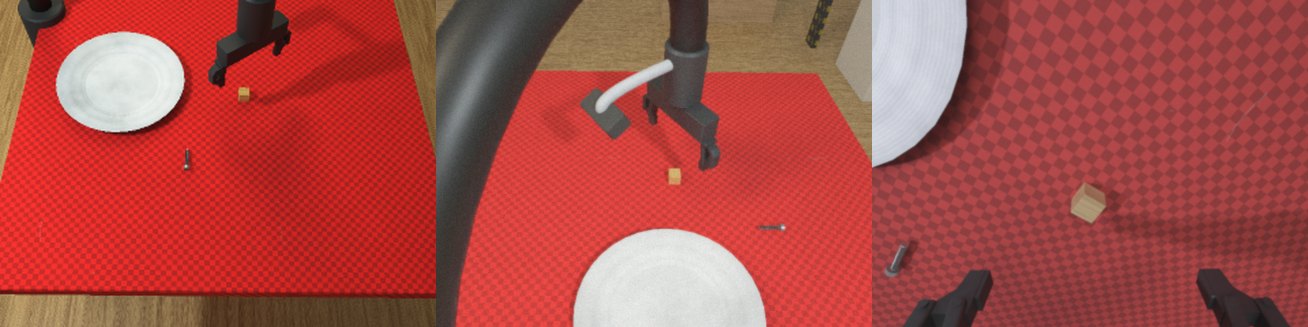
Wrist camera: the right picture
Which ways, and how much each, should the gripper shift so its fingertips land on the block near column 1087, row 203?
Answer: 4 millimetres to the left, then 7 millimetres up, then 61 millimetres forward
How much more forward travel do the fingers need to be level with the bolt near column 897, row 263?
a) 39 millimetres
b) 67 millimetres
Answer: b) 67 millimetres
Do I correct left or right to get aligned with the bolt near column 897, row 263?
a) left
b) right
Answer: a) left
